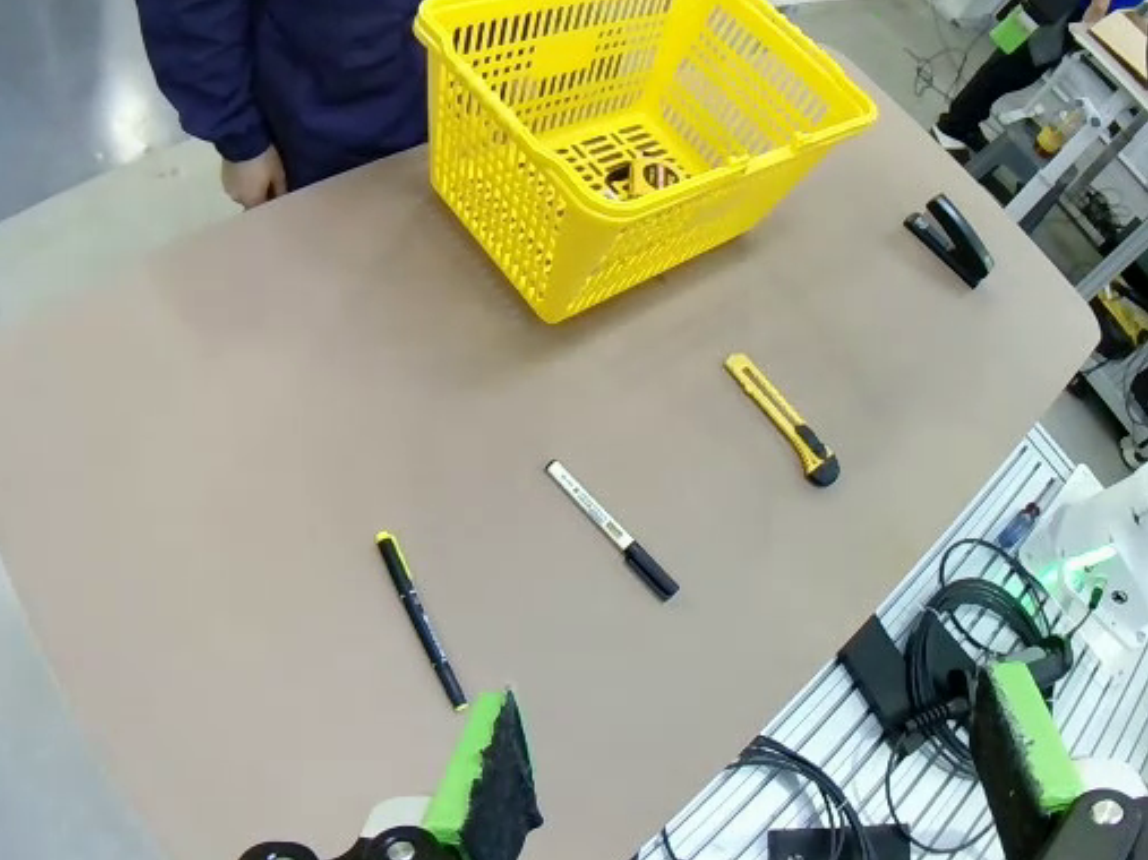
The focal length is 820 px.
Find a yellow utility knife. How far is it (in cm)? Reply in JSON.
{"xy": [823, 469], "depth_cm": 71.2}
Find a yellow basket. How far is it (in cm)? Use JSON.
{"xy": [571, 84], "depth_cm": 74.1}
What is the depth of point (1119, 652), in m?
0.939
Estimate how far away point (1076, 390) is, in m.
2.519
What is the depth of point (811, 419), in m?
0.752
